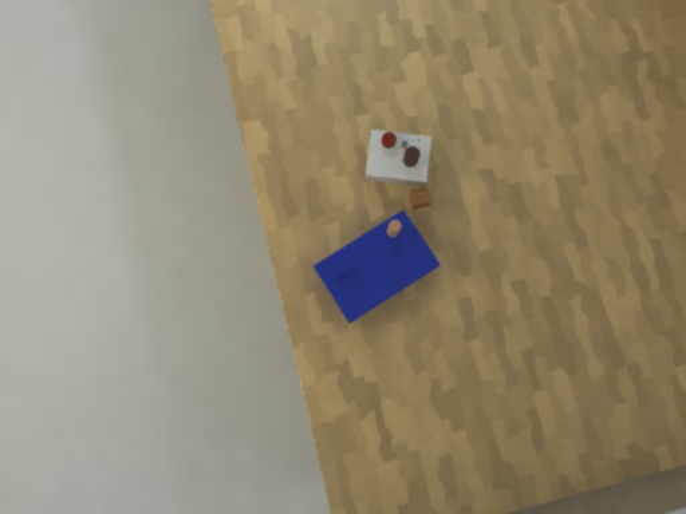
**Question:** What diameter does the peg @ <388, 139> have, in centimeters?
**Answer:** 3

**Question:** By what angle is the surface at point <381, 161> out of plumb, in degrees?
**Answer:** 90

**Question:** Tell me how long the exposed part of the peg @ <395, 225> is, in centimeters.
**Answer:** 5

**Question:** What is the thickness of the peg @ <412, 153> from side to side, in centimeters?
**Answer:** 3

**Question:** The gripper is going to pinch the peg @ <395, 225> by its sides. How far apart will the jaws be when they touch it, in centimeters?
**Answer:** 2

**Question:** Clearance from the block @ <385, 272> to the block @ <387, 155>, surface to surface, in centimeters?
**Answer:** 5

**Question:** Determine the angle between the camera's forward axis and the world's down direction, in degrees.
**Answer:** 9

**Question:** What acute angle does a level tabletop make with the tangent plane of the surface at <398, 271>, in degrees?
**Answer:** 0

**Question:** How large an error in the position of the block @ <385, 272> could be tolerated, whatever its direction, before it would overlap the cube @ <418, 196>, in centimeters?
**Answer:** 2

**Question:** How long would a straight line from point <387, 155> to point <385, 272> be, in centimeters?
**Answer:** 21

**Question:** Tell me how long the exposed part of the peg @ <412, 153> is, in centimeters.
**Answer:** 3

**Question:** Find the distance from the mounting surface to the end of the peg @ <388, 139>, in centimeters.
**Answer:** 1

